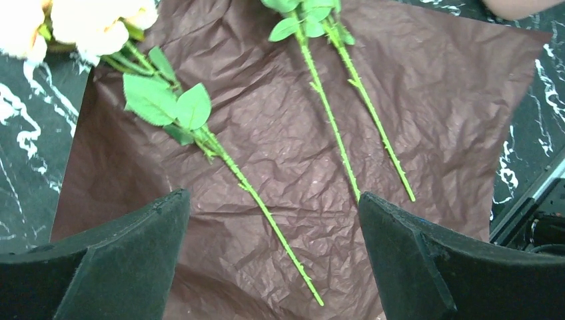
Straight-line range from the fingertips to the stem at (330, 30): 24.7 centimeters.
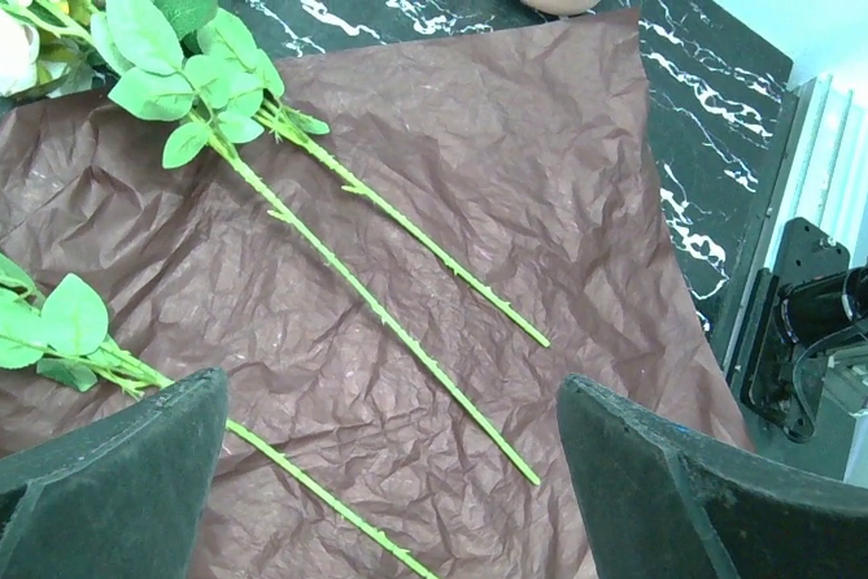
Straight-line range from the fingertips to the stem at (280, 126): 28.3 centimeters.
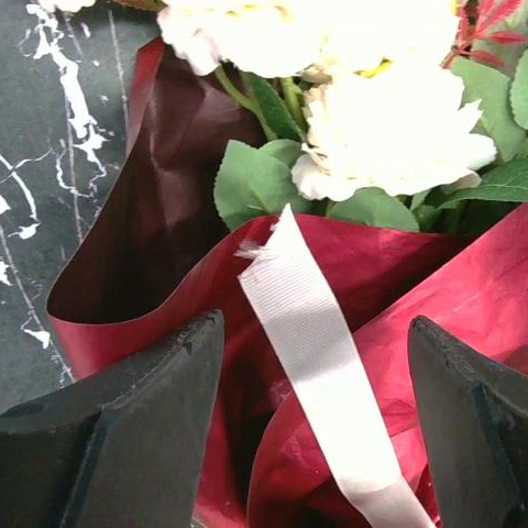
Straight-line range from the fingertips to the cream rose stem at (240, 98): 9.3 centimeters.
